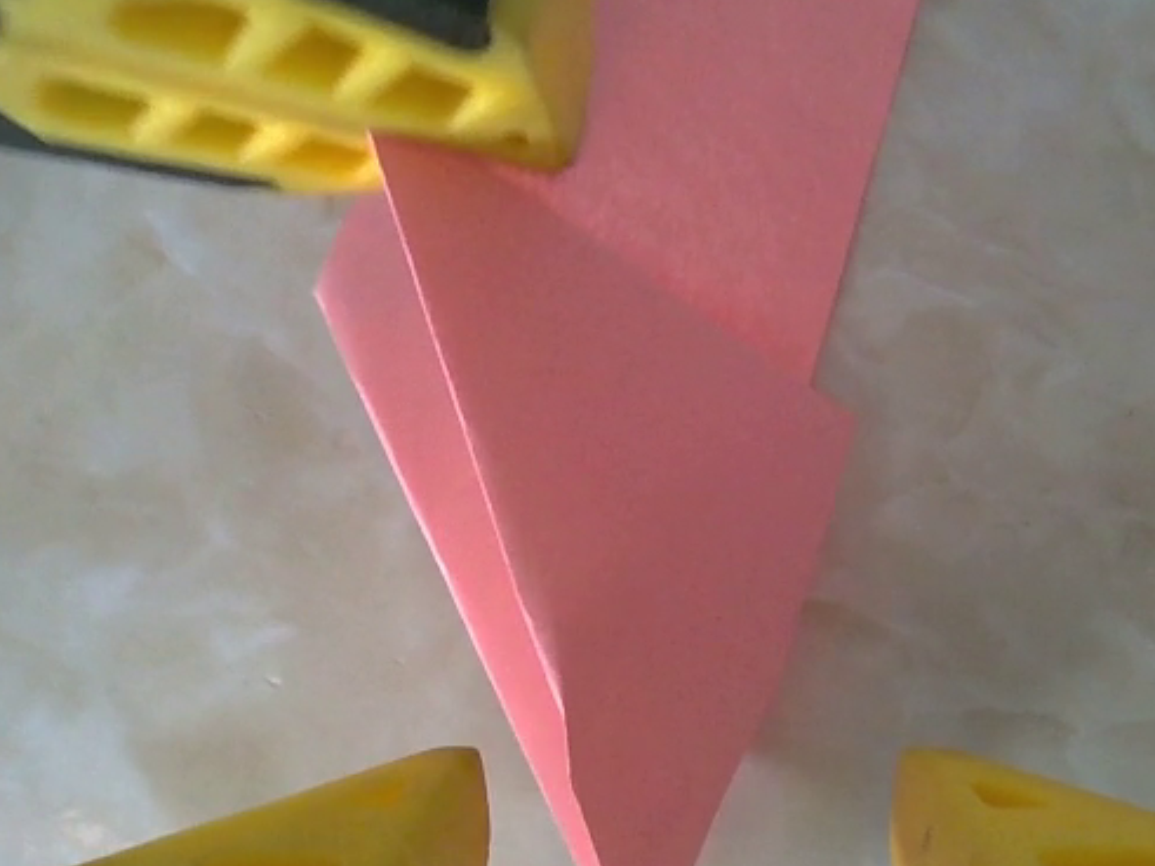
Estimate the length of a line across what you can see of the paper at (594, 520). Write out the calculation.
Real size ≈ 7.8 cm
Edge pixels: (451, 586), (839, 409)
Size in the image = √((839 − 451)² + (586 − 409)²) = 426 px
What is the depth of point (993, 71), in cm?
18.9
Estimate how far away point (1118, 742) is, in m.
0.16
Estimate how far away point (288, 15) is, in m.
0.08
